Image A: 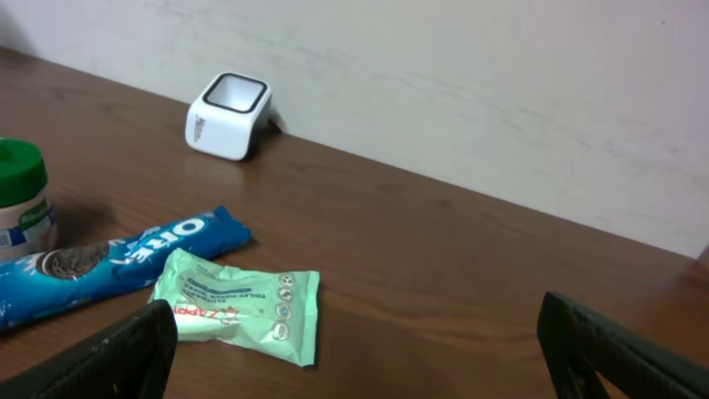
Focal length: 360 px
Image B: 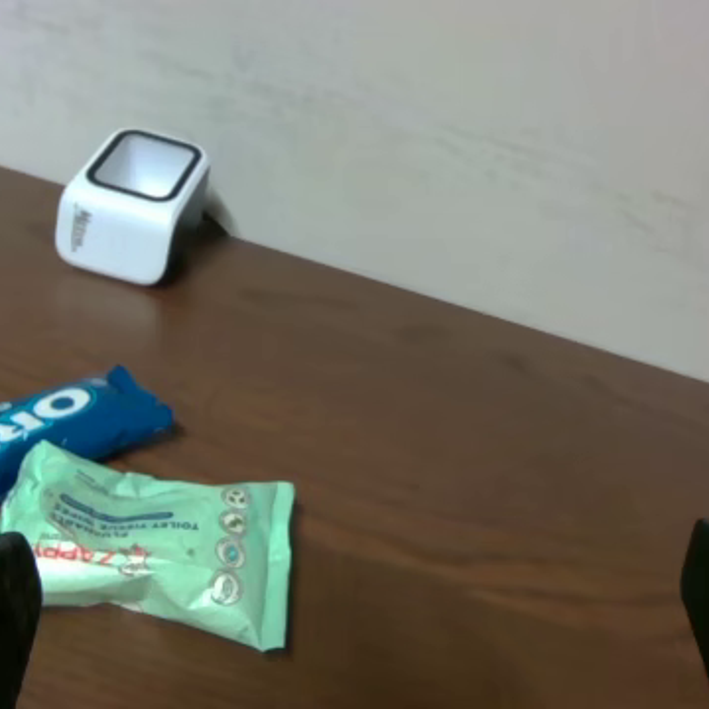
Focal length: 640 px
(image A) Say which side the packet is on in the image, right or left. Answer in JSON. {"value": "left"}
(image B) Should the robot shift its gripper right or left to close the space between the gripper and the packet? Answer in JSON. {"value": "left"}
